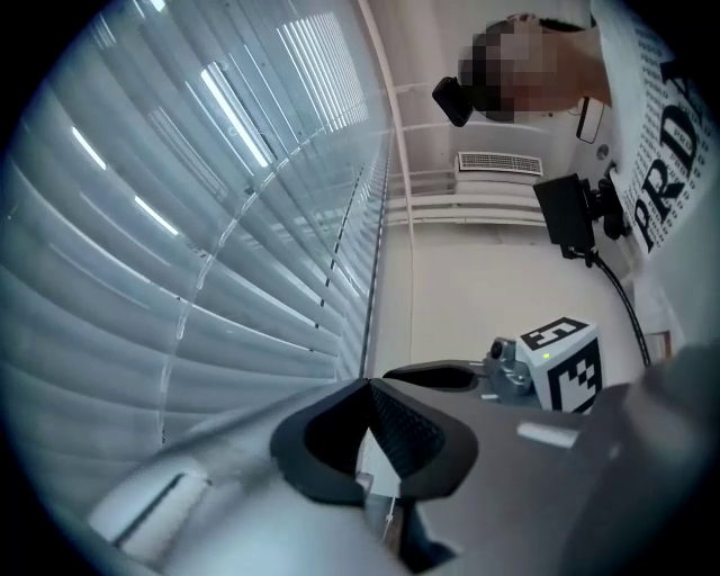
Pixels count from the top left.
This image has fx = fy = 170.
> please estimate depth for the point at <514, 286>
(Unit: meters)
I'd estimate 1.47 m.
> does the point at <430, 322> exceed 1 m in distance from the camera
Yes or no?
yes
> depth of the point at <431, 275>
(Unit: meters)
1.77 m, roughly.
